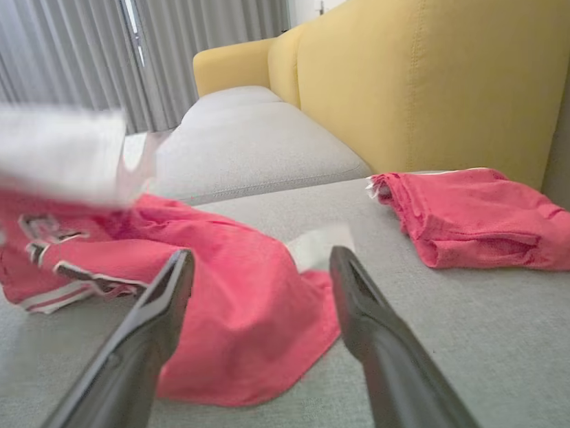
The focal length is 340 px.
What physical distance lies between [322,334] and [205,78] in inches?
108.37

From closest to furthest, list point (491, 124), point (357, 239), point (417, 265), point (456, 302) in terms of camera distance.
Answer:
point (456, 302), point (417, 265), point (357, 239), point (491, 124)

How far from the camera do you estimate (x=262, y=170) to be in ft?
2.227

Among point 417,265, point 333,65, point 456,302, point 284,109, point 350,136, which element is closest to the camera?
point 456,302

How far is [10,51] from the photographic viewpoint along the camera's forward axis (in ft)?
10.117

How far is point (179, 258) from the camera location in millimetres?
98

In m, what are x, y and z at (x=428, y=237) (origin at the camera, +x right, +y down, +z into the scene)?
(0.118, 0.020, 0.289)

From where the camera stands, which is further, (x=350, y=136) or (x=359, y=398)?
(x=350, y=136)

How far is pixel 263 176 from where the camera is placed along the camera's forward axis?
26.25 inches

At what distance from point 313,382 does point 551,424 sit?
124 mm

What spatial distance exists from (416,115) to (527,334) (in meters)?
0.472

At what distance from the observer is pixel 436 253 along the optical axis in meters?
0.289

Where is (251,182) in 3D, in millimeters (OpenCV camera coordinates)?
(-66, -62, 657)

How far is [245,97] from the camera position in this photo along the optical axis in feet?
6.434

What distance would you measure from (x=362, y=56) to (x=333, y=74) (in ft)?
0.805

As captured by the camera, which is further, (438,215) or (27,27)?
(27,27)

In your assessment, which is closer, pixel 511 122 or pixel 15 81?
pixel 511 122

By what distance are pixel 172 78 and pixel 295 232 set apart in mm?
3530

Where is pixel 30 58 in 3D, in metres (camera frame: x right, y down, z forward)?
(-2.480, -1.523, 3.138)

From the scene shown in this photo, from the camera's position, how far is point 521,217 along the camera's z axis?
11.66 inches

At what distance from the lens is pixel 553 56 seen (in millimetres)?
590

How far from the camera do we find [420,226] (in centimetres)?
29.4

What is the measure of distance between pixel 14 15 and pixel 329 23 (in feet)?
11.604
